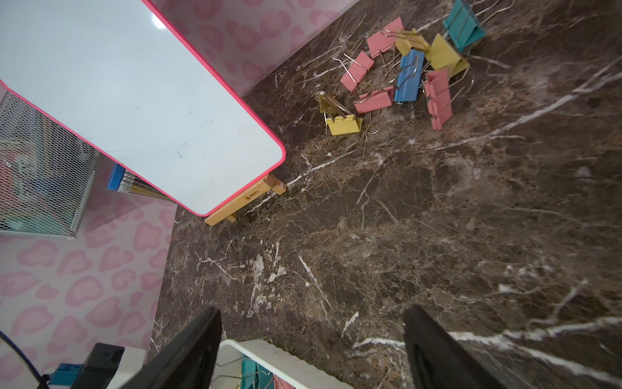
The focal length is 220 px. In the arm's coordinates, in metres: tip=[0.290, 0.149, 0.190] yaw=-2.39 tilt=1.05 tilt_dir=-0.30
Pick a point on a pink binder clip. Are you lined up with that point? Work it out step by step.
Pink binder clip: pixel (374, 100)
Where the gripper would land if it went straight down: (424, 304)
Error right in the picture ≈ -0.013 m
Error up in the picture ≈ 0.238 m
Picture right, in the arm's axes = (cos(yaw), sin(yaw)) = (cos(-2.39), sin(-2.39)) = (-0.731, -0.683)
Picture up, in the arm's axes = (-sin(yaw), cos(yaw)) = (0.683, -0.731)
Move = error right · picture right + error up · picture up = -0.013 · (-0.731, -0.683) + 0.238 · (0.683, -0.731) = (0.172, -0.165) m
Target = tip + move = (0.290, 0.149) + (0.172, -0.165) = (0.462, -0.016) m
Distance to move = √(0.172² + (-0.165)²) = 0.238 m
Lined up (within 0.02 m)? 0.238 ≥ 0.02, so no
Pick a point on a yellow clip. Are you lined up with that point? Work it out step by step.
Yellow clip: pixel (443, 57)
Where the gripper would land if it went straight down: (424, 304)
Error right in the picture ≈ 0.072 m
Error up in the picture ≈ 0.247 m
Picture right, in the arm's axes = (cos(yaw), sin(yaw)) = (cos(-2.39), sin(-2.39)) = (-0.731, -0.683)
Picture up, in the arm's axes = (-sin(yaw), cos(yaw)) = (0.683, -0.731)
Move = error right · picture right + error up · picture up = 0.072 · (-0.731, -0.683) + 0.247 · (0.683, -0.731) = (0.116, -0.230) m
Target = tip + move = (0.290, 0.149) + (0.116, -0.230) = (0.406, -0.081) m
Distance to move = √(0.116² + (-0.230)²) = 0.258 m
Lined up (within 0.02 m)? 0.258 ≥ 0.02, so no
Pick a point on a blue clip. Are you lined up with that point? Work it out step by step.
Blue clip: pixel (411, 65)
Where the gripper would land if it went straight down: (424, 304)
Error right in the picture ≈ 0.040 m, after correcting for the viewing angle (in raw pixels, the point is left of the landing spot)
Error up in the picture ≈ 0.250 m
Picture right, in the arm's axes = (cos(yaw), sin(yaw)) = (cos(-2.39), sin(-2.39)) = (-0.731, -0.683)
Picture up, in the arm's axes = (-sin(yaw), cos(yaw)) = (0.683, -0.731)
Move = error right · picture right + error up · picture up = 0.040 · (-0.731, -0.683) + 0.250 · (0.683, -0.731) = (0.142, -0.210) m
Target = tip + move = (0.290, 0.149) + (0.142, -0.210) = (0.432, -0.061) m
Distance to move = √(0.142² + (-0.210)²) = 0.254 m
Lined up (within 0.02 m)? 0.254 ≥ 0.02, so no
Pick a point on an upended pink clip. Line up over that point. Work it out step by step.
Upended pink clip: pixel (361, 65)
Where the gripper would land if it went straight down: (424, 304)
Error right in the picture ≈ -0.026 m
Error up in the picture ≈ 0.310 m
Picture right, in the arm's axes = (cos(yaw), sin(yaw)) = (cos(-2.39), sin(-2.39)) = (-0.731, -0.683)
Picture up, in the arm's axes = (-sin(yaw), cos(yaw)) = (0.683, -0.731)
Move = error right · picture right + error up · picture up = -0.026 · (-0.731, -0.683) + 0.310 · (0.683, -0.731) = (0.231, -0.209) m
Target = tip + move = (0.290, 0.149) + (0.231, -0.209) = (0.521, -0.060) m
Distance to move = √(0.231² + (-0.209)²) = 0.312 m
Lined up to begin with (within 0.02 m)? 0.312 ≥ 0.02, so no
